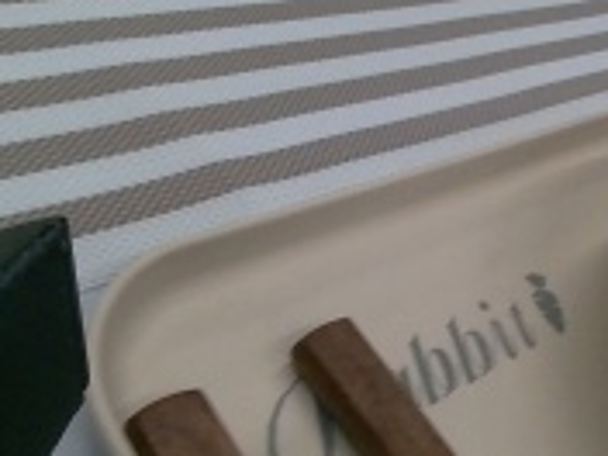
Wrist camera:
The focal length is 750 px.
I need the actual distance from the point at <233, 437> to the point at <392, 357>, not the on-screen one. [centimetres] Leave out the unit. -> 4.5
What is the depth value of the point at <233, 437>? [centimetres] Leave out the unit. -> 15.5
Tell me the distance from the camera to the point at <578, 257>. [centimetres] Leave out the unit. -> 22.3
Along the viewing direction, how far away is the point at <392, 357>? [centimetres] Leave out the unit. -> 18.0
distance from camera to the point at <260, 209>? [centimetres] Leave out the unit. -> 20.3
